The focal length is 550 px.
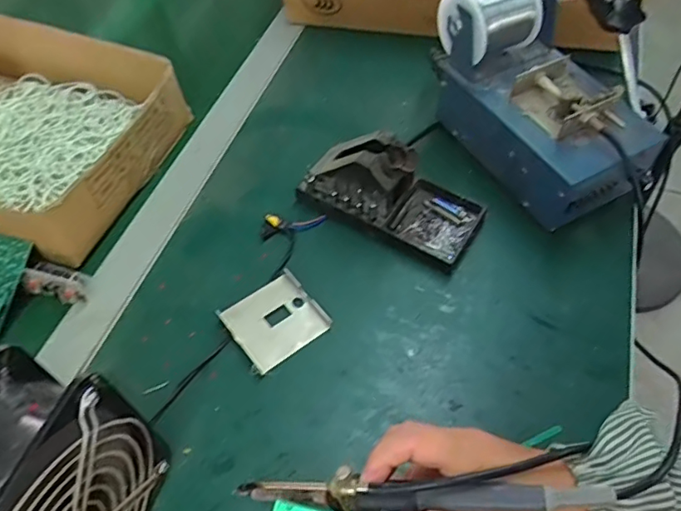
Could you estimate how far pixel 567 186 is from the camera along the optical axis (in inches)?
18.04

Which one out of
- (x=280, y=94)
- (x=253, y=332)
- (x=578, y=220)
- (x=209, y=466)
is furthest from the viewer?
(x=280, y=94)

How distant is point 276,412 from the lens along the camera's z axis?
40.8cm

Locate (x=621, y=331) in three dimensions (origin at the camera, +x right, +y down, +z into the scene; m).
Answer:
(0.237, 0.064, 0.456)

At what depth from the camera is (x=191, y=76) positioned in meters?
1.46

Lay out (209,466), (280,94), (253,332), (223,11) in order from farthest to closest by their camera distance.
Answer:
(223,11) → (280,94) → (253,332) → (209,466)

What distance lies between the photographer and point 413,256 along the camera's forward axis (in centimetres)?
48.1

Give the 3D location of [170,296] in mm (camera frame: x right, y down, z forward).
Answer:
(-144, 35, 472)

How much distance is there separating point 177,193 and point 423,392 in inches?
11.93

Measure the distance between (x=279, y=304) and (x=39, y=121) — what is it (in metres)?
0.34

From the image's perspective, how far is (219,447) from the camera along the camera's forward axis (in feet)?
1.29

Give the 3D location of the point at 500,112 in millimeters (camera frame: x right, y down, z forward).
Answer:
(148, -131, 502)

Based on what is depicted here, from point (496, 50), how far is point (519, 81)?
0.07 m

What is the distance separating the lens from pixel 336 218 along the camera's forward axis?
0.51m

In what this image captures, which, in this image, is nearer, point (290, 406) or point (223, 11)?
point (290, 406)

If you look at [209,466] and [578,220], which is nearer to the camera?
[209,466]

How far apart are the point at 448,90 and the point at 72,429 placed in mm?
451

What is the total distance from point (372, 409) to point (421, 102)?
0.35 metres

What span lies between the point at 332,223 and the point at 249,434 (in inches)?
7.84

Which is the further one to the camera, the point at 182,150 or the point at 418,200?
the point at 182,150

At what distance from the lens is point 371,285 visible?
1.556 feet

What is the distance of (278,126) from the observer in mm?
616

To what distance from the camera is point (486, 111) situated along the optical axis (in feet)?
1.69
